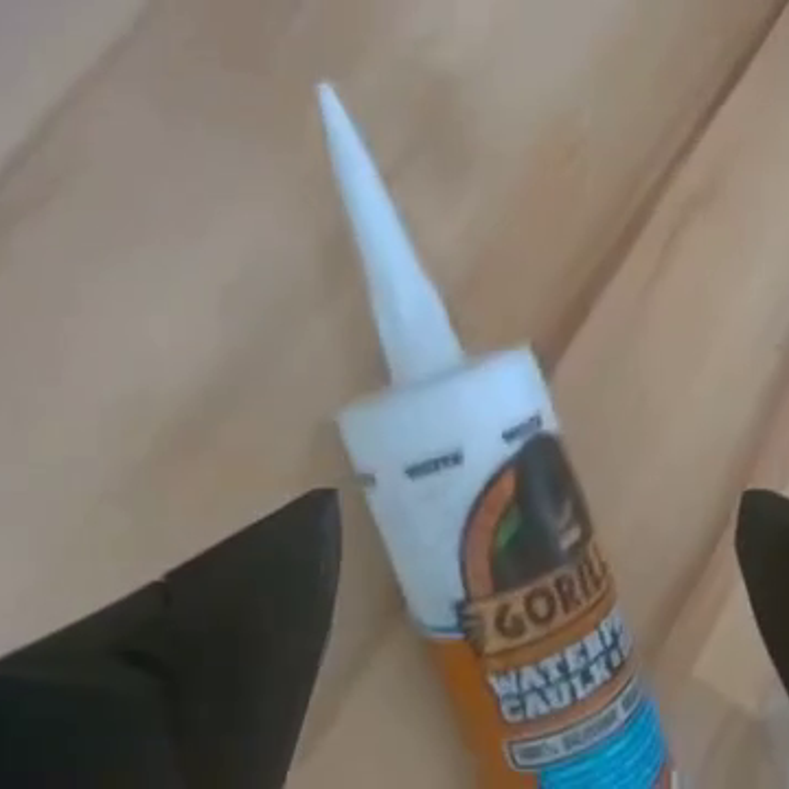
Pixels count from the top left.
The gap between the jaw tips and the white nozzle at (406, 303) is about 7 cm.
